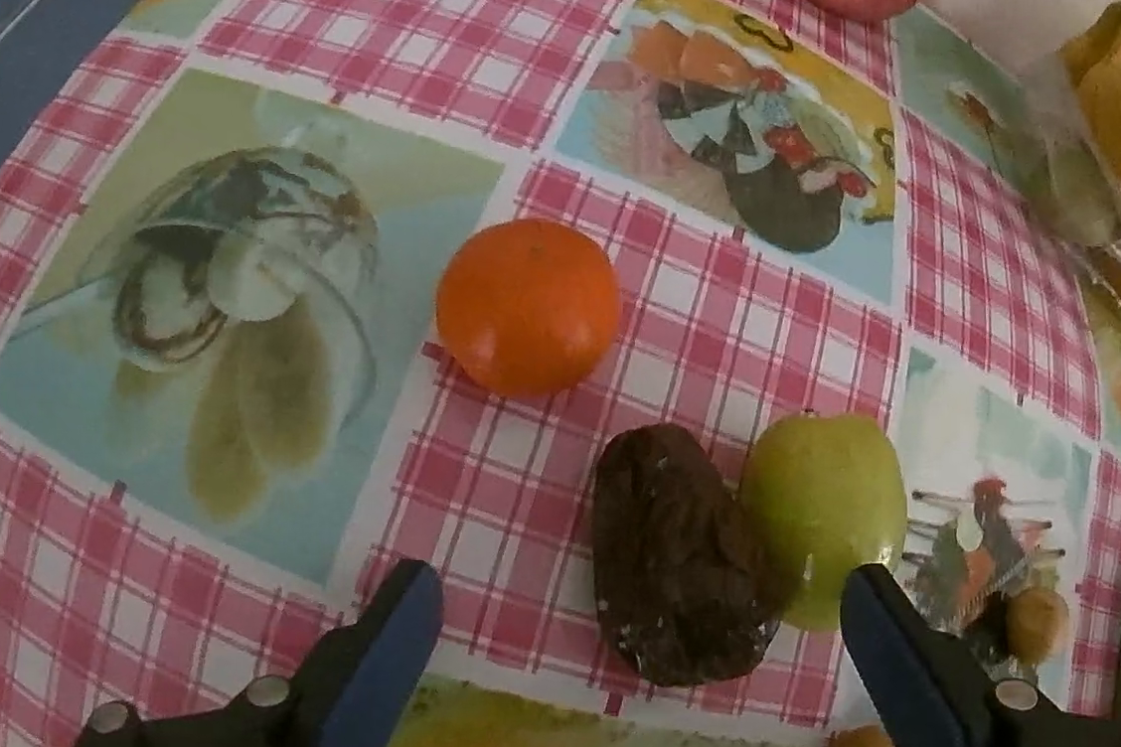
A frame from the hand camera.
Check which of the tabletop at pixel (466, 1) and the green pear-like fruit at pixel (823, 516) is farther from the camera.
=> The tabletop
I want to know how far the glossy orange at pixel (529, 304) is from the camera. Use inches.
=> 4.5 in
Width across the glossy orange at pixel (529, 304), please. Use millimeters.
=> 37 mm
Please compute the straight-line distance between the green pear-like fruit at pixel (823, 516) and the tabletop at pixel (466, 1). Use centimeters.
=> 18.6 cm
